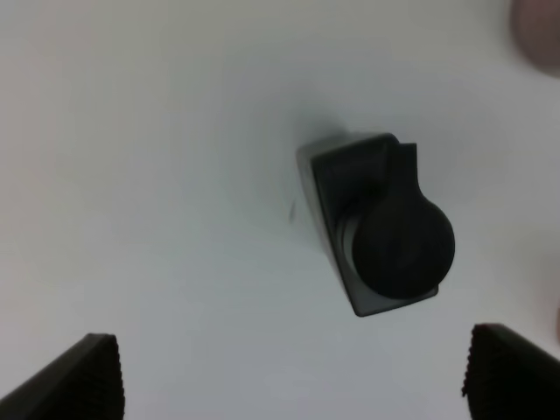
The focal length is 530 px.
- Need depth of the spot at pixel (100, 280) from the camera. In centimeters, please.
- 28.5 centimeters
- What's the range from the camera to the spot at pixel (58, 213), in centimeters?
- 27.8 centimeters
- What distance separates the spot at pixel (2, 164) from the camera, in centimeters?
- 27.2 centimeters
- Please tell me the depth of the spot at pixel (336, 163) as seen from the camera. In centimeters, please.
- 18.6 centimeters
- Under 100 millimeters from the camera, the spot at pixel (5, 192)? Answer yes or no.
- no
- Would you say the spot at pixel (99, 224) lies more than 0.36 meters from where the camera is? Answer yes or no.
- no
